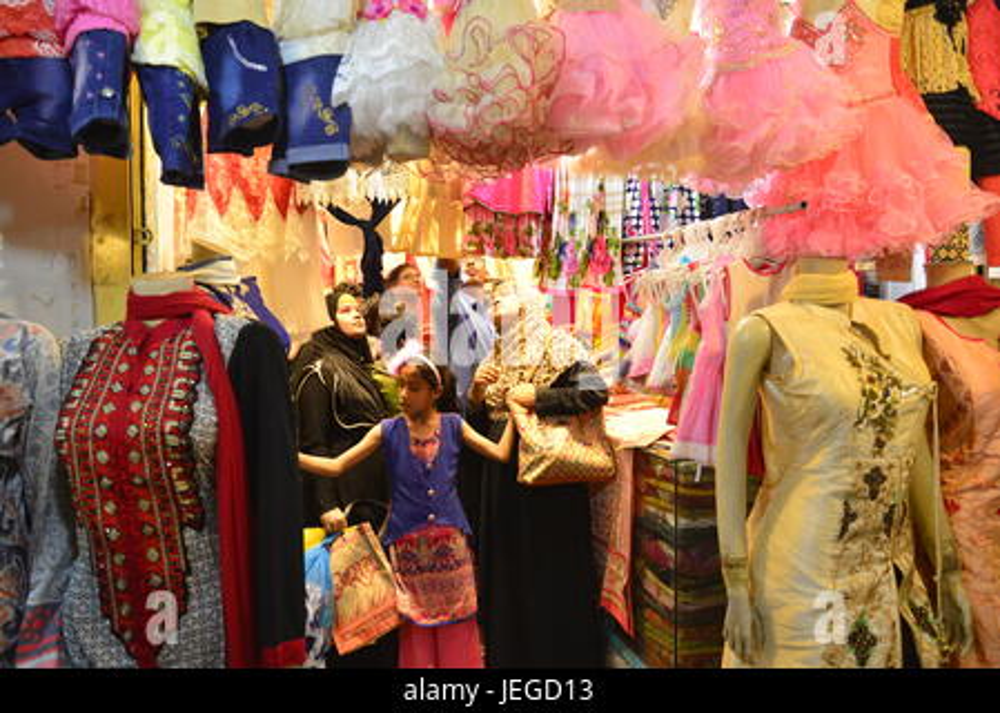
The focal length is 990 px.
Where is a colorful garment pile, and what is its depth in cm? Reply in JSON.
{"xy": [675, 564], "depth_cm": 309.2}
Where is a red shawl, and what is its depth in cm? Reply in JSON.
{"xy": [226, 469], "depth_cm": 196.7}
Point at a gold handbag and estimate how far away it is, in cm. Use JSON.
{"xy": [564, 448], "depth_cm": 330.9}
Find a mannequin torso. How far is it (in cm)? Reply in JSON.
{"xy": [802, 491], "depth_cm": 213.0}
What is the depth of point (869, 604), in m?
2.141
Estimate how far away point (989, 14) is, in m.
2.795
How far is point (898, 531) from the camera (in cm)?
222.0
